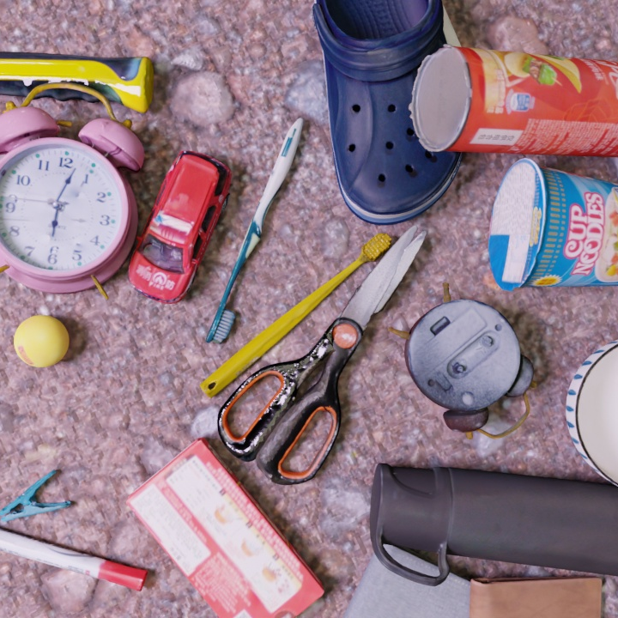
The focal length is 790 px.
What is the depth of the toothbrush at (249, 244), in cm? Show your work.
Edge pixels: (302, 118), (215, 342)
True span parallel to the image plane ~ 18.8 cm
Span in the image = sqrt((302 - 215)**2 + (342 - 118)**2) = 240 px
Depth = focal length * true span / span in the image = 790 * 18.8 / 240 = 61.9 cm
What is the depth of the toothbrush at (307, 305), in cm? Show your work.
Edge pixels: (203, 393), (389, 235)
True span parallel to the image plane ~ 19.1 cm
Span in the image = sqrt((389 - 203)**2 + (393 - 235)**2) = 244 px
Depth = focal length * true span / span in the image = 790 * 19.1 / 244 = 61.8 cm
